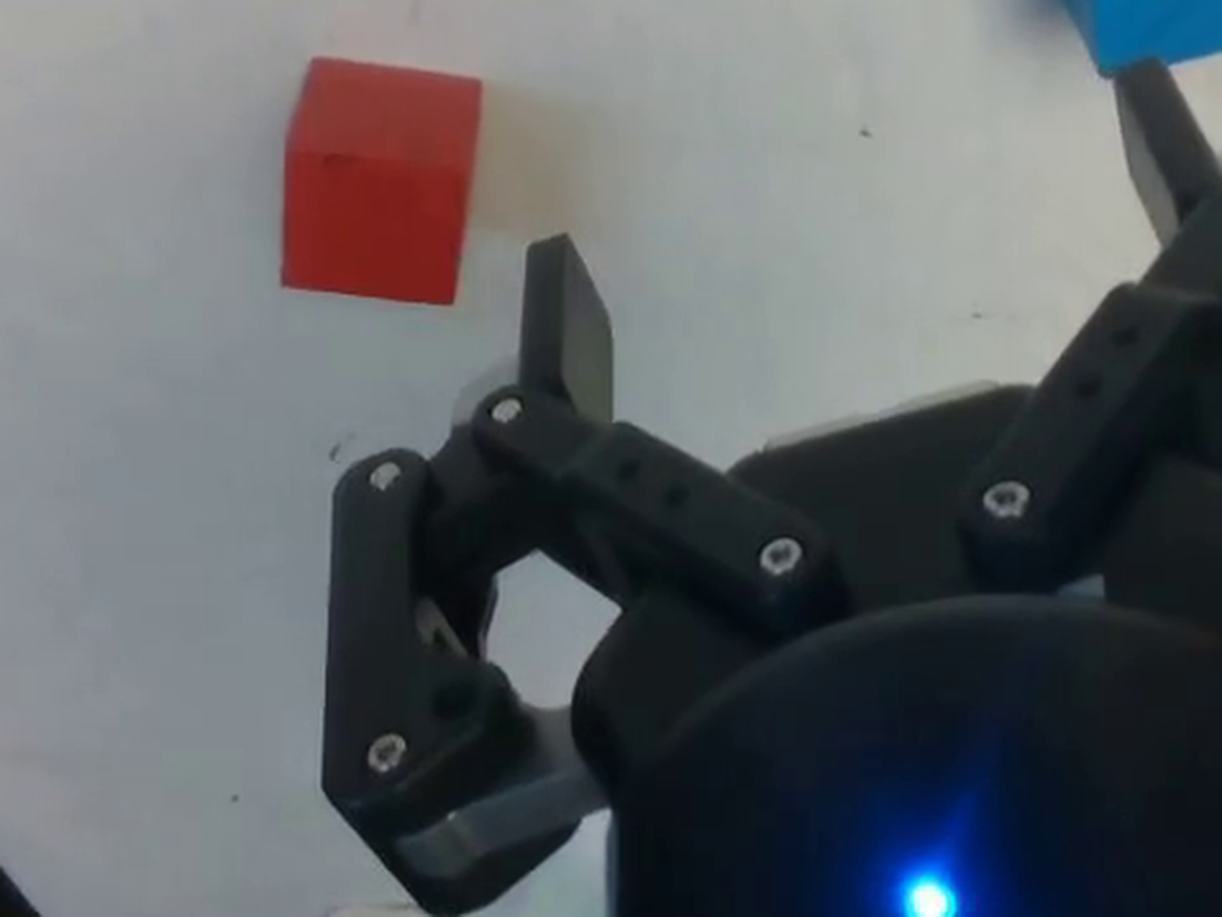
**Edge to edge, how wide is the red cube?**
About 4.9 cm

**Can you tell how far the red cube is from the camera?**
About 42.5 cm

